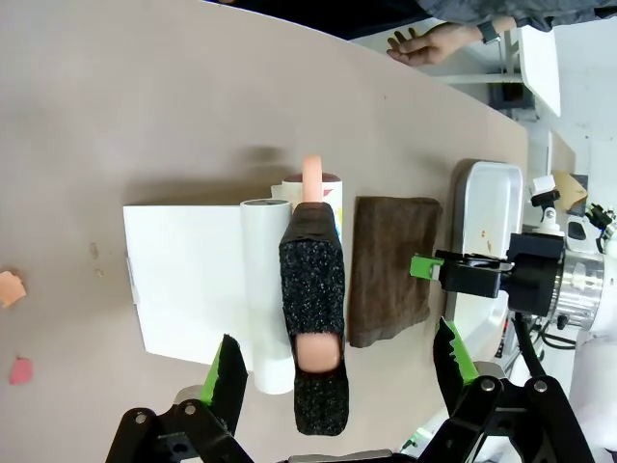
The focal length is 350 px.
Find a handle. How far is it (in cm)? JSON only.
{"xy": [314, 288], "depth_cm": 10.8}
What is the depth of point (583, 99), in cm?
253.9
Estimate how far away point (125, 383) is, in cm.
21.5
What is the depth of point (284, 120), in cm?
26.5
